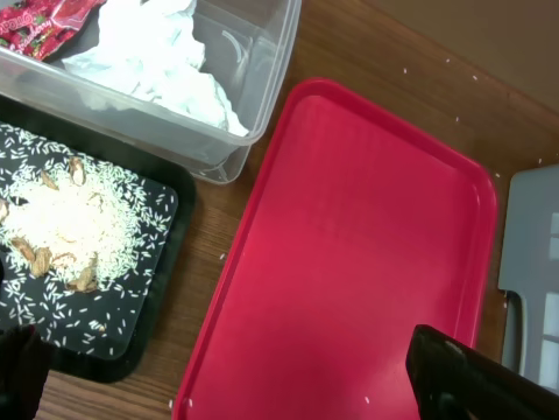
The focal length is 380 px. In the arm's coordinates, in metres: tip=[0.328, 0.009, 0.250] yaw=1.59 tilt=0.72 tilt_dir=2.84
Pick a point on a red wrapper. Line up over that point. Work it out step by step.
Red wrapper: at (34, 25)
Spot straight below the gripper: (150, 307)
Error right in the picture: about -0.122 m
Error up in the picture: about 0.255 m
Picture right, in the arm's axes = (cos(yaw), sin(yaw)) = (cos(1.59), sin(1.59)) = (-0.019, 1.000)
Picture up, in the arm's axes = (-sin(yaw), cos(yaw)) = (-1.000, -0.019)
Move = error right * picture right + error up * picture up = -0.122 * (-0.019, 1.000) + 0.255 * (-1.000, -0.019) = (-0.253, -0.127) m
New position = tip + move = (0.328, 0.009) + (-0.253, -0.127) = (0.075, -0.118) m
Length of the move = sqrt((-0.253)^2 + (-0.127)^2) = 0.283 m
Already lined up (within 0.02 m)? 0.283 >= 0.02, so no
